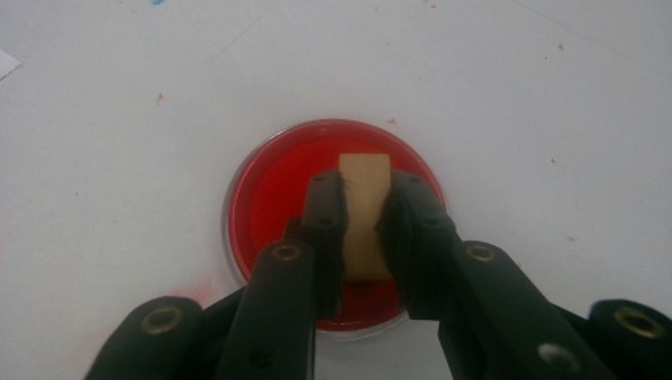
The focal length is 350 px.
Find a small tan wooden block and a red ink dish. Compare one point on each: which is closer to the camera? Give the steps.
Small tan wooden block: pixel (365, 170), depth ~ 10.0 cm
Red ink dish: pixel (300, 154), depth ~ 12.7 cm
Compare the depths: 10.0 < 12.7
Closer: small tan wooden block
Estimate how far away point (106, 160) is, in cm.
13.5
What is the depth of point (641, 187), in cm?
15.2
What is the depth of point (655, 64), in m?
0.18
